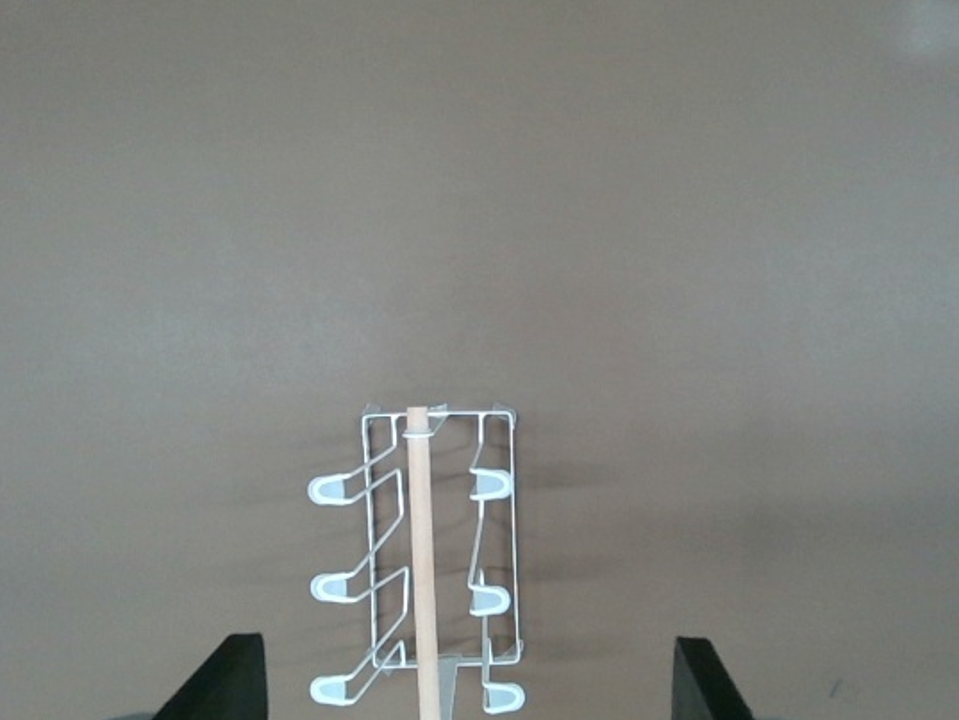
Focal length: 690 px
**For the hand to aim right at the wooden rod, up or down according to its camera? Tell me briefly.**
Up, in its own frame.

**Is the wooden rod to the gripper's left or to its right? Tell me briefly.**
The wooden rod? left.

**Say the depth of the wooden rod. Answer in centimetres. Round it. Tell me briefly.**
Close to 44 cm.

